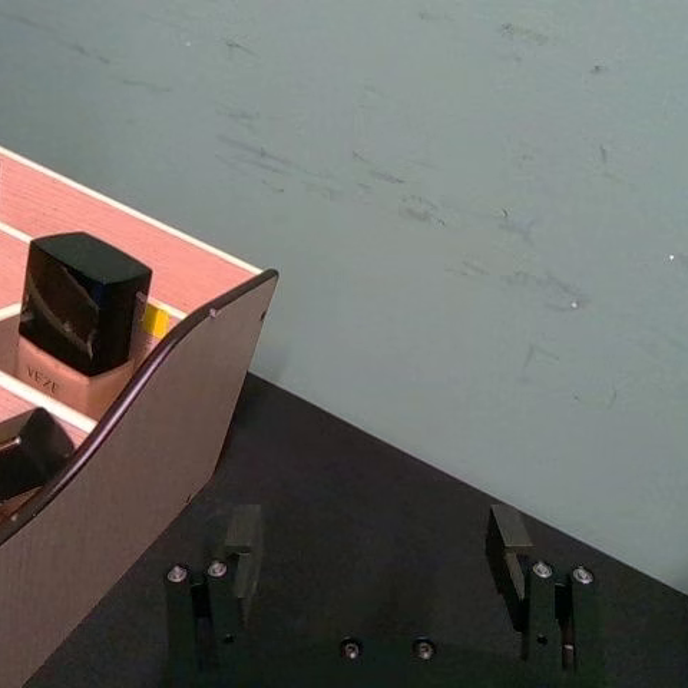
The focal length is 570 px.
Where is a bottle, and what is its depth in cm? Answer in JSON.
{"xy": [86, 290], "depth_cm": 19.7}
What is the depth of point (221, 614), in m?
0.126
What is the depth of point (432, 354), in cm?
41.3
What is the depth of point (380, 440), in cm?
42.9
